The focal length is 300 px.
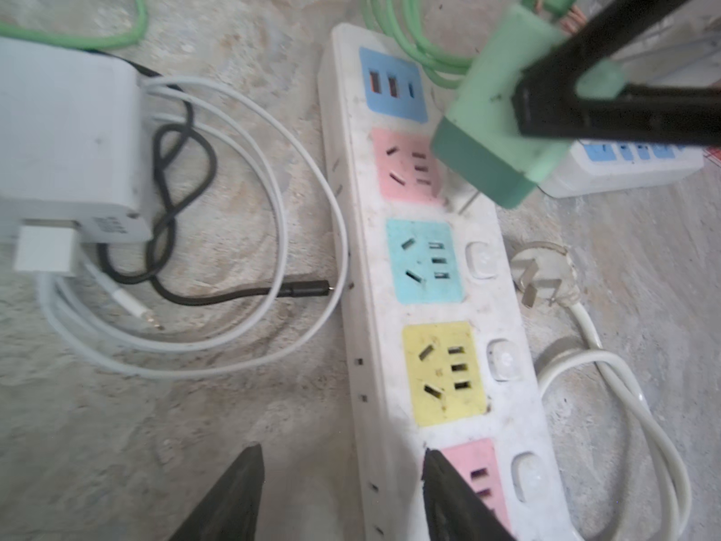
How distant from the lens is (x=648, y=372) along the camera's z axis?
22.2 centimetres

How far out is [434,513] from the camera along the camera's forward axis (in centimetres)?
8.0

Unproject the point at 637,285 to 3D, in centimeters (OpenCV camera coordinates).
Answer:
(21.4, 1.2, 24.7)

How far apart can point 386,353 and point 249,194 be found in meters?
0.091

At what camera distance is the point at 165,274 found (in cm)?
11.5

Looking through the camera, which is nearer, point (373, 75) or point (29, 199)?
point (29, 199)

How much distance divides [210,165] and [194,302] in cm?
6.0

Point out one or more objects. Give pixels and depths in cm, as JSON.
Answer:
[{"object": "strip", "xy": [367, 262], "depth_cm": 11.9}, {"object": "desk", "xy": [205, 422], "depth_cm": 10.5}, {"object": "USB ports", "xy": [392, 84], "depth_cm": 15.6}, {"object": "pink socket", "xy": [407, 163], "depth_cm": 14.2}]

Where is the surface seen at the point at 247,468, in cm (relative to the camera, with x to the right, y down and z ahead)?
(-3.0, 4.9, 7.6)

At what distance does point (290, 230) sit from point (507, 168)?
0.091m

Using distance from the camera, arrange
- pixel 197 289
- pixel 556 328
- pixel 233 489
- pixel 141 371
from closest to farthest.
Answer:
pixel 233 489 < pixel 141 371 < pixel 197 289 < pixel 556 328

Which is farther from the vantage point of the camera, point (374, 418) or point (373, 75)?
point (373, 75)

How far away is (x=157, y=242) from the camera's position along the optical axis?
0.382 ft

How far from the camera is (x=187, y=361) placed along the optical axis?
0.355ft

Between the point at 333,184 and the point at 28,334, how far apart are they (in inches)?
4.87

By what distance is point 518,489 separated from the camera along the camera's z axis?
0.378ft

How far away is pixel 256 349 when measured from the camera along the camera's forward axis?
120 millimetres

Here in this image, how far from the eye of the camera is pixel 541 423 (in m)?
0.130
